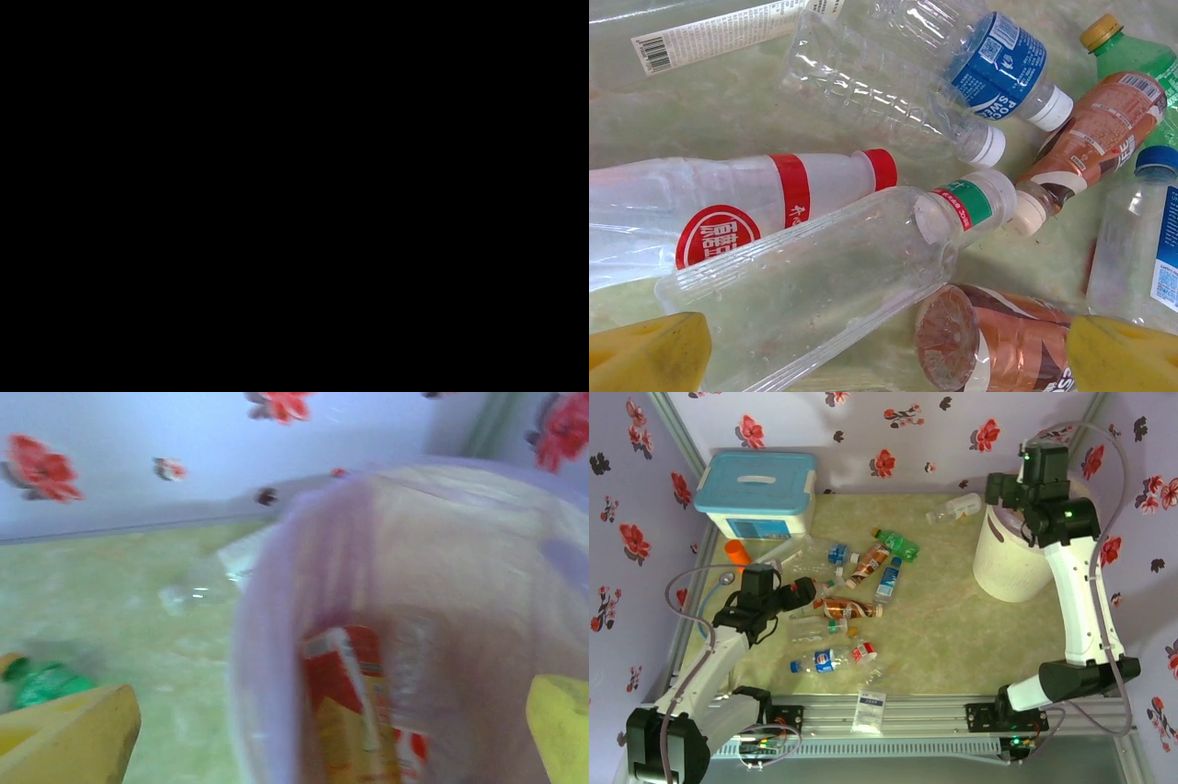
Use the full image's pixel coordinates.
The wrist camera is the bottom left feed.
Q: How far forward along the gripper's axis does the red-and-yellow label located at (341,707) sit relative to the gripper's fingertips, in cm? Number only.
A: 18.1
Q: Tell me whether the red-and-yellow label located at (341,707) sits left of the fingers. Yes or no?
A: No.
